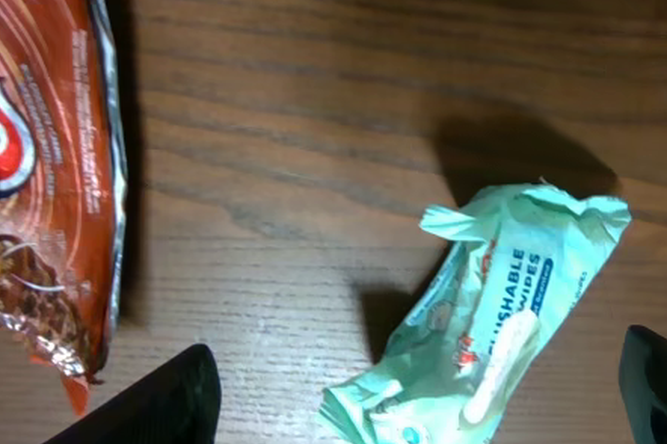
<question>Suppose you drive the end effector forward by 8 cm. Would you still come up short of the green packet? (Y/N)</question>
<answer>N</answer>
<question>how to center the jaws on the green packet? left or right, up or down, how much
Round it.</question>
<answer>right: 0 cm, down: 5 cm</answer>
